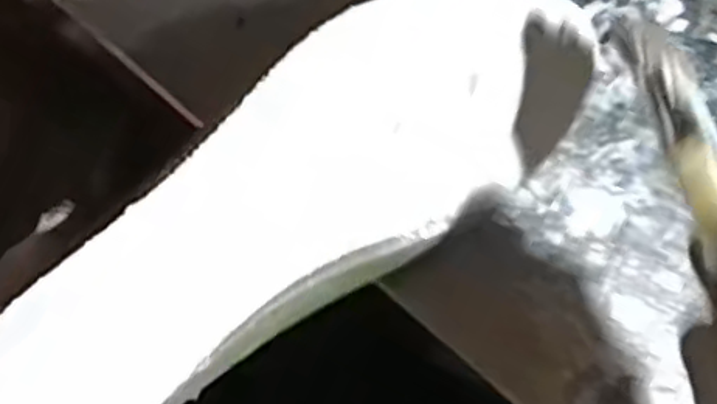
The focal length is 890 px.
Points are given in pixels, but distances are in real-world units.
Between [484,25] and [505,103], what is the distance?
0.030 meters

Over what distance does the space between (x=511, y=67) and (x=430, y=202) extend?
6.1cm

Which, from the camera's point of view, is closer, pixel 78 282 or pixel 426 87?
pixel 78 282

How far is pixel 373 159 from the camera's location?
0.999 ft

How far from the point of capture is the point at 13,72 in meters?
0.916

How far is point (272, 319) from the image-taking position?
0.994ft

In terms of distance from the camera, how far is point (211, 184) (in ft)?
0.964

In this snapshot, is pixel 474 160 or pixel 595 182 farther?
pixel 595 182

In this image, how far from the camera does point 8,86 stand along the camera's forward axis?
0.937 m

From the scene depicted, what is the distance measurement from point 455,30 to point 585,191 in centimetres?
10.2

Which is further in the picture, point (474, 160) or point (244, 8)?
point (244, 8)

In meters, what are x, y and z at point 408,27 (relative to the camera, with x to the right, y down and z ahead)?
(0.018, -0.062, 0.316)

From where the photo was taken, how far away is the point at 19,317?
274mm

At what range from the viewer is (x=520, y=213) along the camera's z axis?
1.230 ft

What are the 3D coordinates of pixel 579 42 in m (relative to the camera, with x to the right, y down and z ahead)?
(0.084, -0.061, 0.341)

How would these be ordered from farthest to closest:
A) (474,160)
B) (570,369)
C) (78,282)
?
1. (570,369)
2. (474,160)
3. (78,282)

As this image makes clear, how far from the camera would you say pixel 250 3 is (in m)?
0.397

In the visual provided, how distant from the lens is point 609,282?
0.369 meters

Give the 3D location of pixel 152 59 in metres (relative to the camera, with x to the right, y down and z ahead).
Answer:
(-0.092, -0.063, 0.394)

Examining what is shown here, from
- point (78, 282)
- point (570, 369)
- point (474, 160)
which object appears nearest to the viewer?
point (78, 282)

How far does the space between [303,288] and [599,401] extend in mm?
137

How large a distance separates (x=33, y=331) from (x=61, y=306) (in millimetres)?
11

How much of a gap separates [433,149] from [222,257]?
0.265ft
